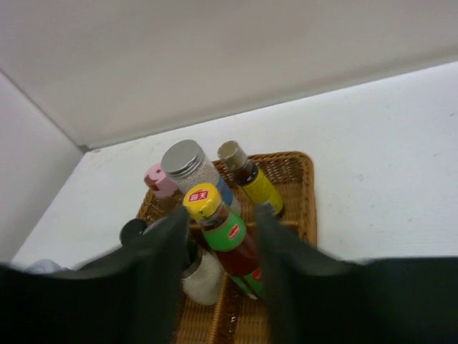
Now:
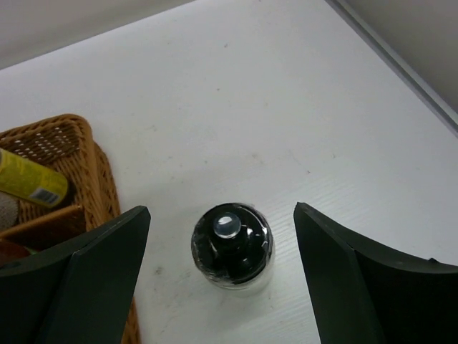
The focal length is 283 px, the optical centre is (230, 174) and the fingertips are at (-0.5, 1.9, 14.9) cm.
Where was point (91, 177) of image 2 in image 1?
[309, 203]
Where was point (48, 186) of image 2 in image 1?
[272, 201]
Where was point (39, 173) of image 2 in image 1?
[271, 189]
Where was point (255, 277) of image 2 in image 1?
out of view
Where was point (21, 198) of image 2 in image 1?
[252, 204]
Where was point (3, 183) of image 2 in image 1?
[253, 190]
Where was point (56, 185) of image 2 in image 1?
[276, 202]
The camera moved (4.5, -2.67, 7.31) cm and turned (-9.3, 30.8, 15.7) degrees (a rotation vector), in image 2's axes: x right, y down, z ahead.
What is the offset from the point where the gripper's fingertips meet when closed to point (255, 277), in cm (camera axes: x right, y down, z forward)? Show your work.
In image 1: out of view, so can't triangulate
Depth by eye ~ 19.2 cm
Right of the camera = (x - centre x) * depth / focal length = (255 - 230) * 19.2 / 283 = 1.7 cm
Down from the camera = (y - centre y) * depth / focal length = (277 - 174) * 19.2 / 283 = 7.0 cm
Offset = (right, down, depth) - fingertips = (1.7, 7.0, 19.2) - (-0.5, 1.9, 14.9) = (2.2, 5.1, 4.3) cm
Between the fingers? no
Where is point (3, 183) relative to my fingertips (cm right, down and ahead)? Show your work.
In image 1: (253, 190)
Lens distortion: small
With the camera's turn undone = (253, 190) rotated by (9.3, -30.8, -15.7) degrees = (90, 158)
Disparity in x = 90 - 3 = 87 px
Pixels from centre = 90 - 230 = -140 px
Depth = (focal length * move right - pixels from centre * move ahead) / disparity = (283 * 4.5 - (-140) * 7.31) / 87 = (1273.5 - (-1023.4)) / 87 = 2296.9 / 87 = 26.4 cm
Right of the camera ~ -21.5 cm
Down from the camera ~ 0.8 cm
Offset = (right, down, depth) - fingertips = (-21.5, 0.8, 26.4) - (-0.5, 1.9, 14.9) = (-21.0, -1.1, 11.5) cm
Between the fingers? no
